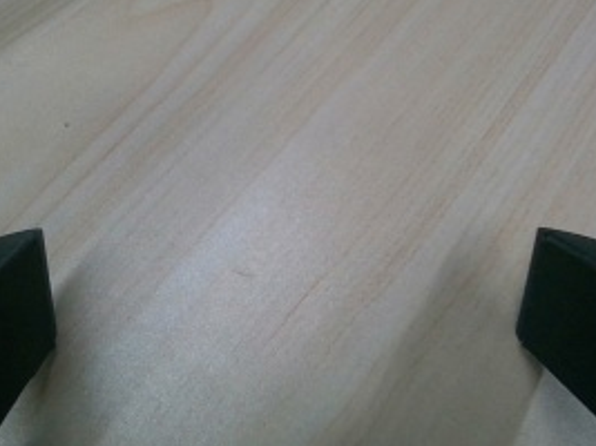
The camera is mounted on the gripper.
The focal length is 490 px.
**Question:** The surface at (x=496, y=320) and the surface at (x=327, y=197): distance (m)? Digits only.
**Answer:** 0.052

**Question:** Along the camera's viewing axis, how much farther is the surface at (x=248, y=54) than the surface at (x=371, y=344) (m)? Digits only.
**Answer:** 0.042

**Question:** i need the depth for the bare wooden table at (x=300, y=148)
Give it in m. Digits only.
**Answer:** 0.144

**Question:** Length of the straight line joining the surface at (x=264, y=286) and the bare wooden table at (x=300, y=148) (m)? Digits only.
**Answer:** 0.044

